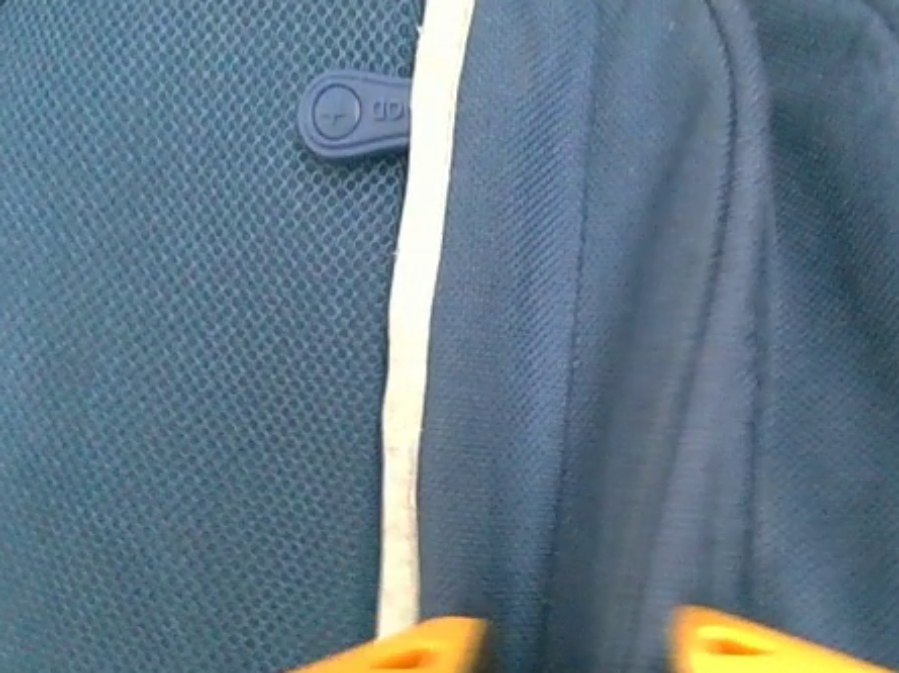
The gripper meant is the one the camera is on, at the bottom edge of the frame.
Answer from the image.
Q1. How far to go forward till I'm level with the bag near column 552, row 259 (inches)?
A1. 1.2 inches

Q2. What up/down adjustment of the end effector, in its own frame, centers it on the bag (inches)?
A2. Up: 1.5 inches

